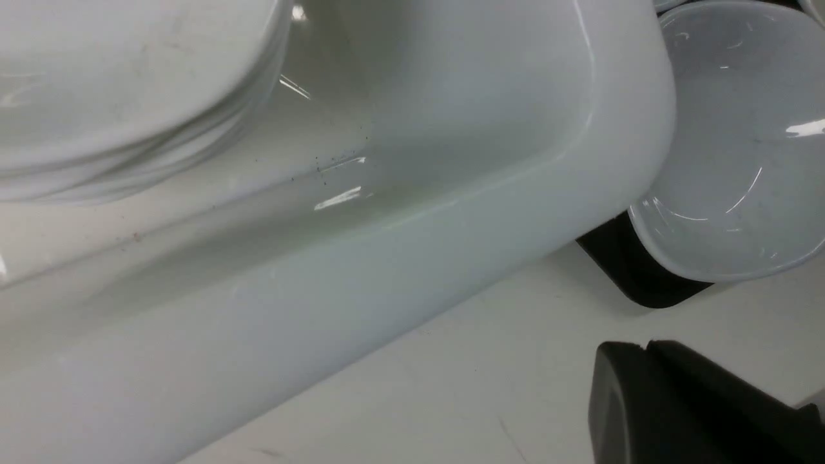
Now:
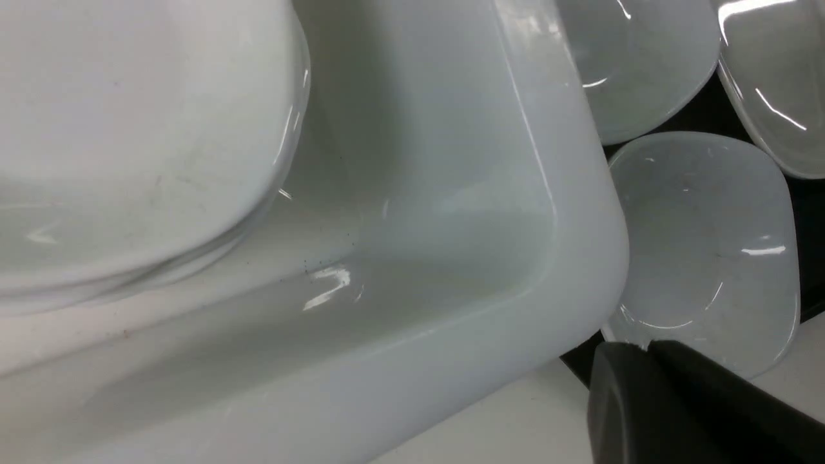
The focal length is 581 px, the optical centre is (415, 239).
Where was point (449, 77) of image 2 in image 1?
out of view
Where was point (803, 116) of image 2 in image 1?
out of view
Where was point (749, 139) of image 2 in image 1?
[795, 11]
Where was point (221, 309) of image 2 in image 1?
[232, 209]
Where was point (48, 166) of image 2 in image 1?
[22, 35]
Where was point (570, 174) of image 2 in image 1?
[610, 17]
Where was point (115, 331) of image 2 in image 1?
[125, 234]
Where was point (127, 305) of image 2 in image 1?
[134, 207]
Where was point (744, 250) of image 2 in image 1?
[788, 129]
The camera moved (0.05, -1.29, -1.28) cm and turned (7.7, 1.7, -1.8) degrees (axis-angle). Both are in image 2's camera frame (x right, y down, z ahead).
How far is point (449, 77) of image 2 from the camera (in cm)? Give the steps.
Match in image 1: out of view, so can't triangulate
Estimated depth ≈ 16.7 cm
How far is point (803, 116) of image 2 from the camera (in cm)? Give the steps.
Match in image 1: out of view, so can't triangulate
Estimated depth ≈ 33.9 cm
